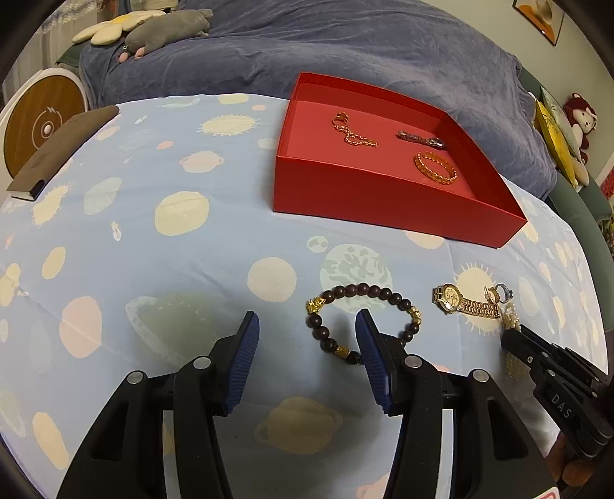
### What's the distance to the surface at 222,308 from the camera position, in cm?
around 12.9 cm

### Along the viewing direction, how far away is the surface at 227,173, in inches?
around 7.4 in

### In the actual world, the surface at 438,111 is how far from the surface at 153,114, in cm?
around 43.1 cm

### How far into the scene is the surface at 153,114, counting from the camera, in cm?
around 23.9 cm

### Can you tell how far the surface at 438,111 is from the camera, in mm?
around 285 mm

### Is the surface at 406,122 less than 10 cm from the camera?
no

